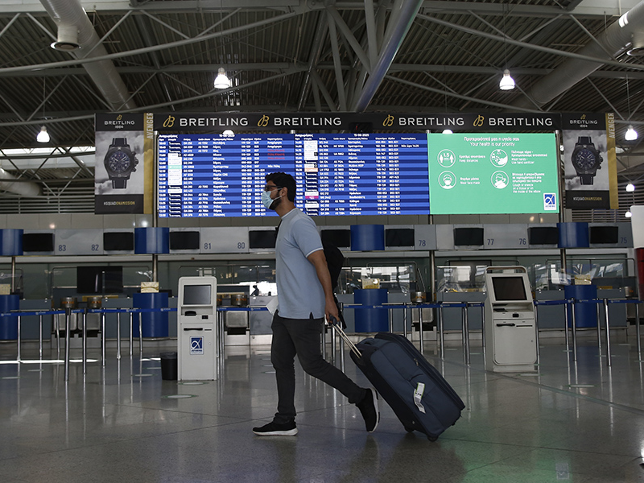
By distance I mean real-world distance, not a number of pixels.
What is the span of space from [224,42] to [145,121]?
3127 millimetres

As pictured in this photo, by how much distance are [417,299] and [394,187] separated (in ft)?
6.18

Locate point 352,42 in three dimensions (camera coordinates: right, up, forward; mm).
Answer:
(516, 3311, 10892)

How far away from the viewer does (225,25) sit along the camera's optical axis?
41.0 feet

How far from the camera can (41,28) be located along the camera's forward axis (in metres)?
11.4

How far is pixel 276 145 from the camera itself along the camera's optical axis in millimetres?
10863

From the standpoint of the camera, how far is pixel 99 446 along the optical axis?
3.85 metres

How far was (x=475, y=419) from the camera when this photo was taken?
4.55 meters

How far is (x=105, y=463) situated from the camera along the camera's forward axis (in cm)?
342

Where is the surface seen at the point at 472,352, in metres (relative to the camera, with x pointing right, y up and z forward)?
(2.61, -1.91, 11.30)

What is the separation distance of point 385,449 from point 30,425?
102 inches

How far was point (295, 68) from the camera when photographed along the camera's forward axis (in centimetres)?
1417

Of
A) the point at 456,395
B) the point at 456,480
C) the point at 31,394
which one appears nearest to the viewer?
the point at 456,480

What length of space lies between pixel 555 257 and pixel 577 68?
16.3 feet

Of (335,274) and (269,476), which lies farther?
(335,274)

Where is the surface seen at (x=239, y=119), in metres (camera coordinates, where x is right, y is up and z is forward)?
(-1.35, 2.00, 10.79)

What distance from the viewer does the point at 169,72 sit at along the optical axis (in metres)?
14.2

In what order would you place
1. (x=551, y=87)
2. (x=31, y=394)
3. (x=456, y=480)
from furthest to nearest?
(x=551, y=87), (x=31, y=394), (x=456, y=480)

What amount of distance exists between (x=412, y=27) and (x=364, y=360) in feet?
32.8

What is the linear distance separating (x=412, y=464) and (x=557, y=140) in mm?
9008

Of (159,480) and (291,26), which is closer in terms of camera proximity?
(159,480)

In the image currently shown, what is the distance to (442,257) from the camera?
1616 centimetres

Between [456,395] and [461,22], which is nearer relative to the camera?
[456,395]
